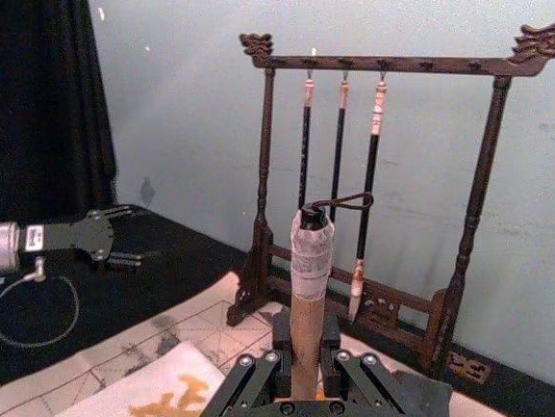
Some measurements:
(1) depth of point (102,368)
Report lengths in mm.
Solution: About 437 mm.
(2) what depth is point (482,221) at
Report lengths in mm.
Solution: It's 445 mm away.
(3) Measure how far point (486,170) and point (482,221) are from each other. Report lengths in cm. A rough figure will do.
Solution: My estimate is 14 cm.
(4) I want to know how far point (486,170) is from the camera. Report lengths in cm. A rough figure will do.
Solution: It's roughly 33 cm from the lens.
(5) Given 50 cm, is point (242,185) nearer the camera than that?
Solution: nope
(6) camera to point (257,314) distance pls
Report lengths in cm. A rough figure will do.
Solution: Depth: 54 cm.
